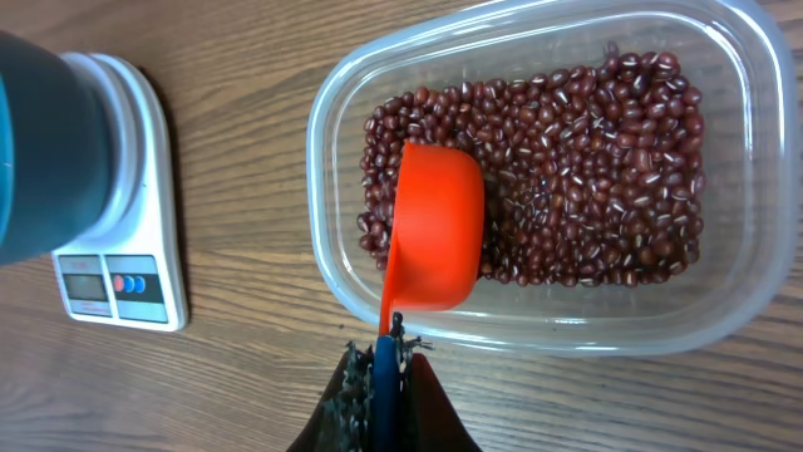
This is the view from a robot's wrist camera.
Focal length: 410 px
Estimate the physical length of the orange-red scoop seen at (436, 237) from the picture. No need to be exact.
Roughly 0.06 m.

How far into the scene is the orange-red scoop seen at (436, 237), counting from the camera? No need to be exact.
Roughly 0.13 m.

How far is it from the bowl seen at (508, 39) over to the scale seen at (118, 269)? No need to be exact.
Roughly 0.34 m.

